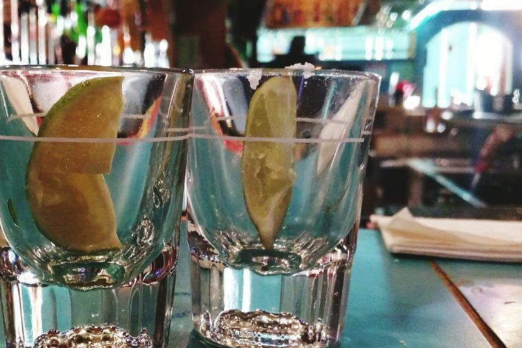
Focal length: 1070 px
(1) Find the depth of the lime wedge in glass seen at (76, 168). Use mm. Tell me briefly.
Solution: Approximately 267 mm.
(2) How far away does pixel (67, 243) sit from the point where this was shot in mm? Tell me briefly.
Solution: The depth is 270 mm.
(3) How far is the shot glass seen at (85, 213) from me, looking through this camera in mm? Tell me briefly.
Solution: The camera is 268 mm from the shot glass seen at (85, 213).
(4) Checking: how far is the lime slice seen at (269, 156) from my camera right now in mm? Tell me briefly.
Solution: 285 mm, roughly.
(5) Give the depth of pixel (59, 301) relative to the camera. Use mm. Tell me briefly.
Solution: Looks like 275 mm.
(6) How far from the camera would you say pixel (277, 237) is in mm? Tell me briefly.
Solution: It's roughly 289 mm from the lens.
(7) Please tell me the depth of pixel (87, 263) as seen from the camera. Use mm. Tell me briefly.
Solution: I'd estimate 273 mm.
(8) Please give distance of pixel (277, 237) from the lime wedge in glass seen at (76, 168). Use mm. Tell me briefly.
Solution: roughly 60 mm
